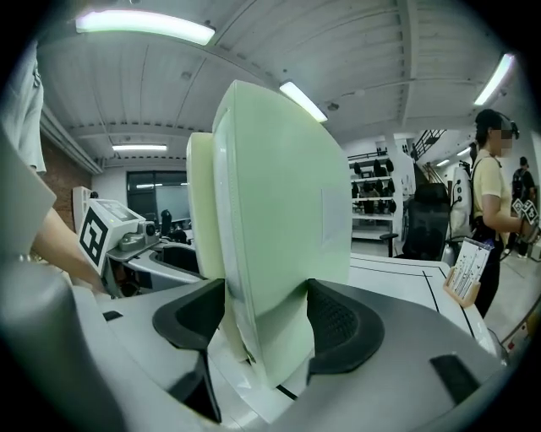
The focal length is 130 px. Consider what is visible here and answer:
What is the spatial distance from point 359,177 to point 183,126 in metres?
3.971

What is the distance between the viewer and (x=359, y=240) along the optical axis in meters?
2.586

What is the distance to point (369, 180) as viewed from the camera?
2.232 meters

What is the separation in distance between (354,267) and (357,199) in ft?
8.890

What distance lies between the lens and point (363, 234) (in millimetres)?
2588

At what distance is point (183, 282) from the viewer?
0.110m

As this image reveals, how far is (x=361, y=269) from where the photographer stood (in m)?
0.371

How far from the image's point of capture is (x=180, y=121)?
1900 mm

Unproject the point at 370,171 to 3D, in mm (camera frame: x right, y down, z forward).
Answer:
(2237, -999, 2268)

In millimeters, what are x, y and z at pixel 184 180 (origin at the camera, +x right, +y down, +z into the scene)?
(-3024, -1348, 4051)

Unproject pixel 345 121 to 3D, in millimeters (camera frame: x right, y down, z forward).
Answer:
(1820, -2282, 2326)

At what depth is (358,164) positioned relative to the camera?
7.642 feet

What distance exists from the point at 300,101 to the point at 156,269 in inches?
89.87

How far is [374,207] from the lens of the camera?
2.317 meters

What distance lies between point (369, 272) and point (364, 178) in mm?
2820

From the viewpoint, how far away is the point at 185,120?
74.66 inches

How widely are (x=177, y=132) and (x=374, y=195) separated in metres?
4.384
